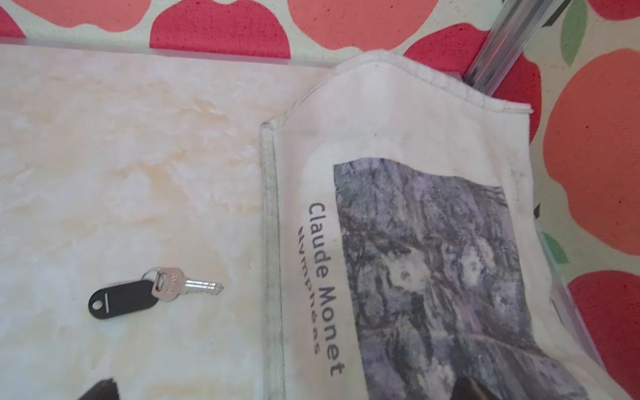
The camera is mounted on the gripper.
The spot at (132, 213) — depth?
About 29.0cm from the camera.
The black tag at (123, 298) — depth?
About 24.6cm from the camera.
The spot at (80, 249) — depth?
About 26.5cm from the camera.
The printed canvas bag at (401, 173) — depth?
About 26.3cm from the camera.
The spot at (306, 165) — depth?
About 27.0cm from the camera.
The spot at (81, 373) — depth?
About 22.2cm from the camera.
